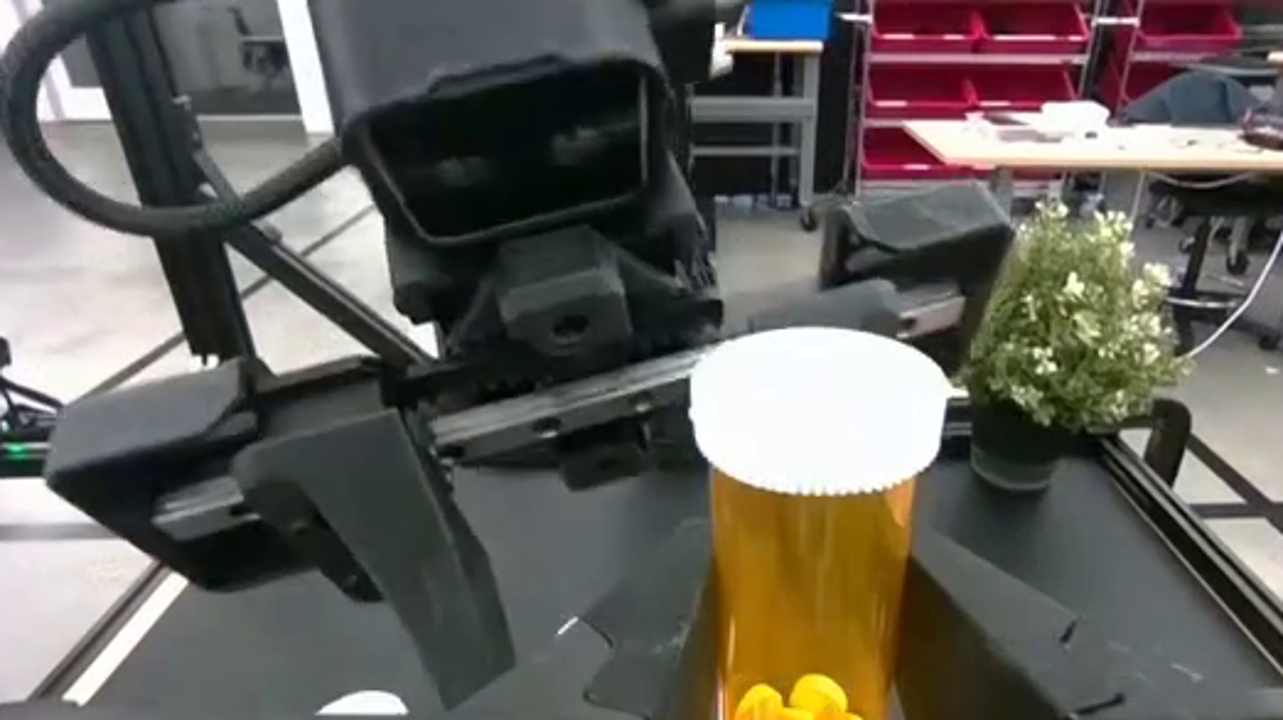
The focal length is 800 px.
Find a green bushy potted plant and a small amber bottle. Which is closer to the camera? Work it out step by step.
Green bushy potted plant: at (1072, 360), depth ≈ 52.9 cm
Small amber bottle: at (817, 396), depth ≈ 7.9 cm
Compare the depths: 7.9 < 52.9
Closer to the camera: small amber bottle
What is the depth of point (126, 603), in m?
0.52
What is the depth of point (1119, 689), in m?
0.06
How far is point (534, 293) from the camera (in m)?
0.14
